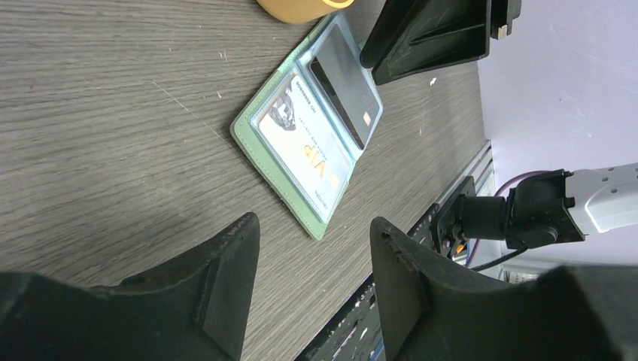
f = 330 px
point (304, 150) or point (461, 332) in front:
point (461, 332)
camera depth of point (336, 339):
252 mm
larger camera distance point (71, 175) or point (330, 301):
point (330, 301)
farther of point (205, 79) and point (584, 89):
point (584, 89)
distance between point (330, 301) and point (71, 175):
187 mm
